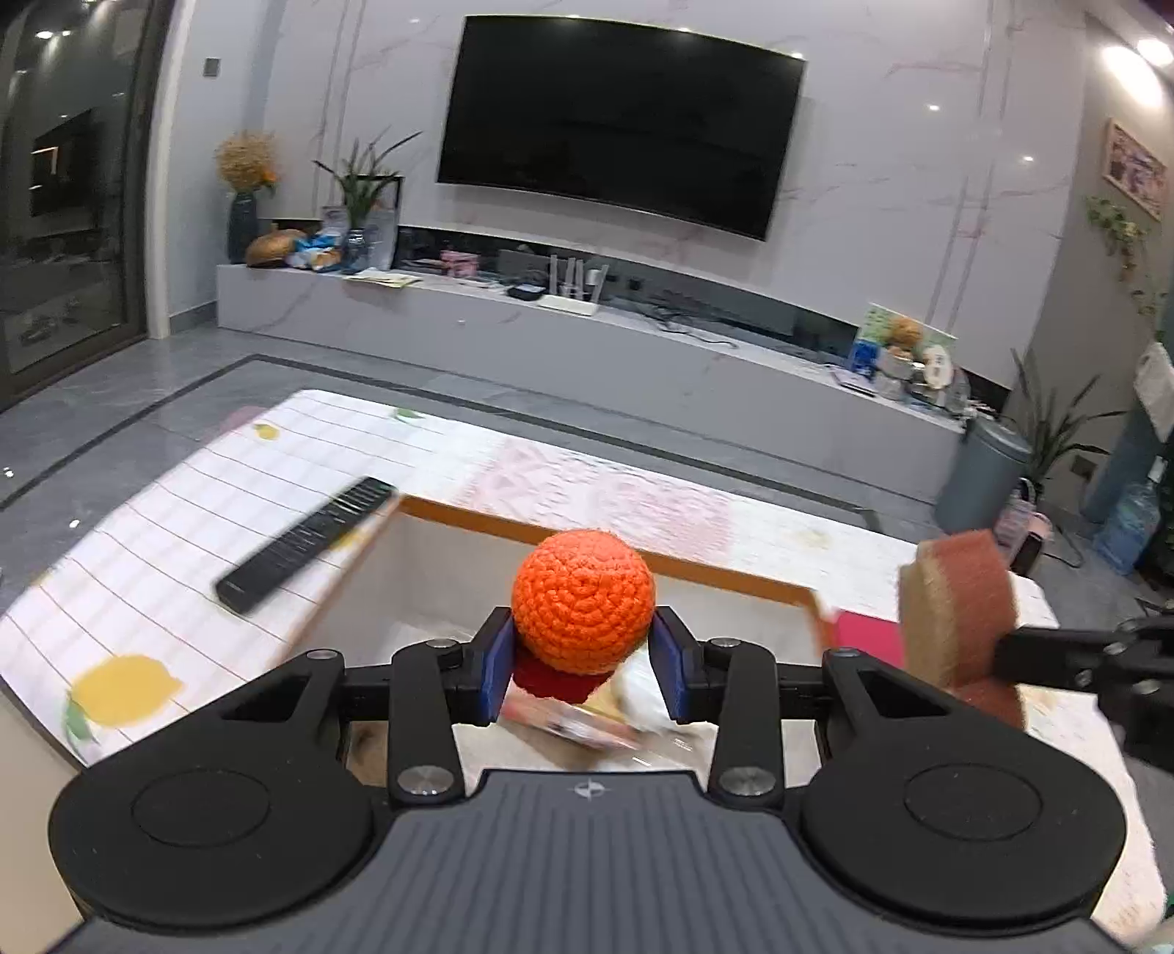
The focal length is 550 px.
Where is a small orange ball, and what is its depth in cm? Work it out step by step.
Location: (585, 591)
Endpoints: (531, 652), (633, 550)
Apparent size = sqrt((633 - 531)^2 + (652 - 550)^2) = 144 px
Physical size: about 3.8 cm
Depth = focal length * physical size / apparent size = 550 * 3.8 / 144 = 14.5 cm
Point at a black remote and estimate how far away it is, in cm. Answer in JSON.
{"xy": [246, 584], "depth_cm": 37.6}
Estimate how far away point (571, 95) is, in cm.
143.3
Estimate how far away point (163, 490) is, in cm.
45.7
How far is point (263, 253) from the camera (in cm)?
173.9
